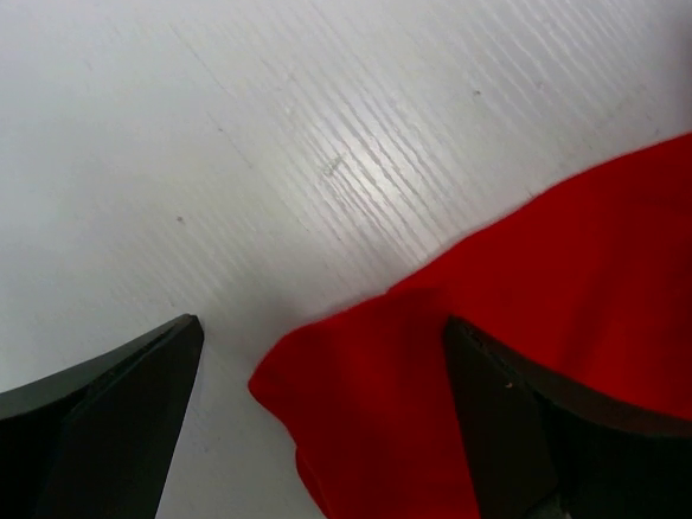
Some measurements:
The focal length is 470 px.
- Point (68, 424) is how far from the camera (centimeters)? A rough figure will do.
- 8 cm.
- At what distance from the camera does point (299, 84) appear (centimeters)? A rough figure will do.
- 15 cm.
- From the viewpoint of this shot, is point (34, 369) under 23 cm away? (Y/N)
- Y.
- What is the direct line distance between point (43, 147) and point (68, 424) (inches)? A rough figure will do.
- 4 in.
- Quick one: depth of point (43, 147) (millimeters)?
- 146 mm.
